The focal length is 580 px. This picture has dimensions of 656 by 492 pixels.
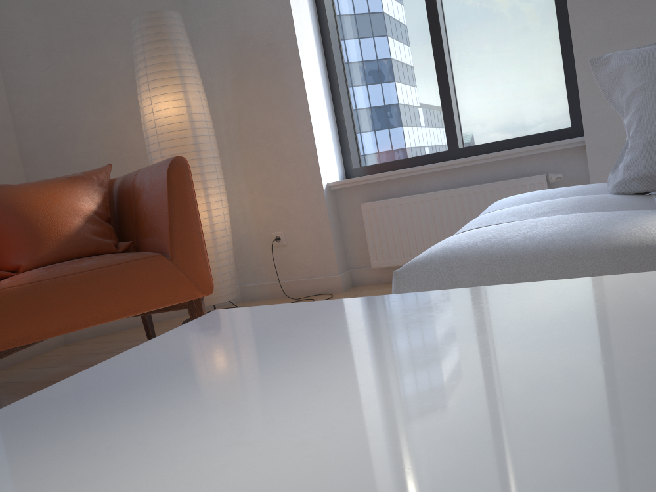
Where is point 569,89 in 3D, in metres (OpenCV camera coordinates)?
(1.20, -0.77, 2.88)

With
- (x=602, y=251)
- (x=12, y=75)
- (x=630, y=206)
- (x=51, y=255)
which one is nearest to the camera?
(x=602, y=251)

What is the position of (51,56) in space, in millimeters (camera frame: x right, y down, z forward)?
(-1451, -993, 3064)

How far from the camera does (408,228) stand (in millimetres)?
3025

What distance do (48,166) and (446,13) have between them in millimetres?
2283

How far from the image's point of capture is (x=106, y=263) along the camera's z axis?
2.04 meters

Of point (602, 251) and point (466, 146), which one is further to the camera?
point (466, 146)

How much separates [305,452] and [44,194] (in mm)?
2245

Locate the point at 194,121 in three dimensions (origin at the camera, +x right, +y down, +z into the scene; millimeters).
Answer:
(-646, -601, 2824)

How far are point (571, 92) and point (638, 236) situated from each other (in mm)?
2162

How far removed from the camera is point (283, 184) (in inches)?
127

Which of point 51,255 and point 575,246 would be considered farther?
point 51,255

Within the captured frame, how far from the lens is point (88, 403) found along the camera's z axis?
1.58 feet

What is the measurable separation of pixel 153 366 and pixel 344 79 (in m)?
3.10

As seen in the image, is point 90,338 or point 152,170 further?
point 90,338

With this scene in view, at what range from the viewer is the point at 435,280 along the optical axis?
42.4 inches

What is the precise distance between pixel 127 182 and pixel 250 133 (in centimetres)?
92

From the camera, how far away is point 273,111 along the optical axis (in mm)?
3178

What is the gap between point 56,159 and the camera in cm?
309

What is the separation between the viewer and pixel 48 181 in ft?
7.67

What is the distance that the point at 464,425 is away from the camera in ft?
1.05

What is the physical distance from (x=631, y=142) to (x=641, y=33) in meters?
1.22

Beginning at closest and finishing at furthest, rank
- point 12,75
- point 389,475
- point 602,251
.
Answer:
point 389,475, point 602,251, point 12,75
